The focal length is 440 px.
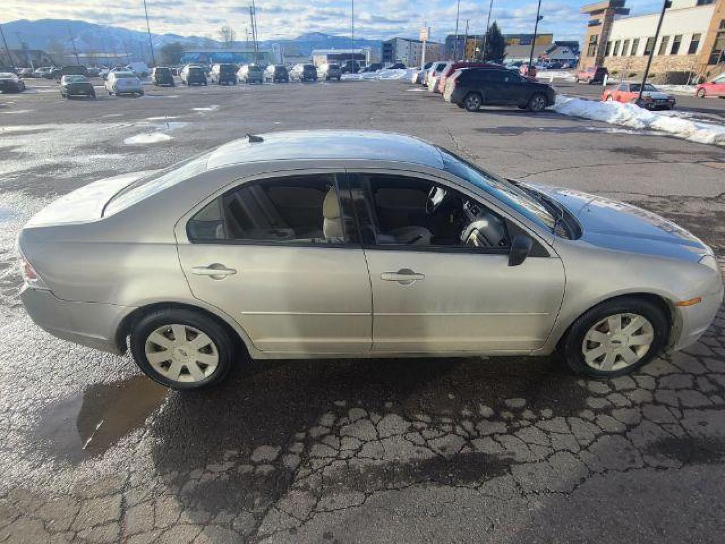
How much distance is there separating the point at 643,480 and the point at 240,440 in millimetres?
2239

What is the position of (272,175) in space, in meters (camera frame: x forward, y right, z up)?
(2.72, -0.55, 0.59)

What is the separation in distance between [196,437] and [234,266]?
1051mm

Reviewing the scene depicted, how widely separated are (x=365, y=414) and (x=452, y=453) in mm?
583

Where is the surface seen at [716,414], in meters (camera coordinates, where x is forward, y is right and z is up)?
(2.79, 2.22, -0.89)

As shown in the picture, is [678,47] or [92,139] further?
[678,47]

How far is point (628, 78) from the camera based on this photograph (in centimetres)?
4797

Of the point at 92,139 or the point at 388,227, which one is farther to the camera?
the point at 92,139

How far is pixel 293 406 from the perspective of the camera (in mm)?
2895

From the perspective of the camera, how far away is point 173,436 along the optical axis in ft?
8.75

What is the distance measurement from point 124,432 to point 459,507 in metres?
2.01

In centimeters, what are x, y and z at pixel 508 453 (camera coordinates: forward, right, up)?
(255, 84, -104)

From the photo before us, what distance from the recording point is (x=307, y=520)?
2176mm

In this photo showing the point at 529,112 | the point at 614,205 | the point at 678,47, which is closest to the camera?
the point at 614,205

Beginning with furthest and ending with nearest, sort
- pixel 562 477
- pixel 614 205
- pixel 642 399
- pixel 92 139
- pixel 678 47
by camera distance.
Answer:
1. pixel 678 47
2. pixel 92 139
3. pixel 614 205
4. pixel 642 399
5. pixel 562 477

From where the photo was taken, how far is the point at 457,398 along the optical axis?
9.70 feet

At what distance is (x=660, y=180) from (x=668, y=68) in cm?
4590

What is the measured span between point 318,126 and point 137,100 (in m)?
16.7

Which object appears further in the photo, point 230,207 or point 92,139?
point 92,139

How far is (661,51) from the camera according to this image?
4469 centimetres

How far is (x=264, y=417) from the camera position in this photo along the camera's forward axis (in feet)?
9.19

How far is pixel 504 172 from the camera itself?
29.2ft

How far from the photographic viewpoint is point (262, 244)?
2.68 metres
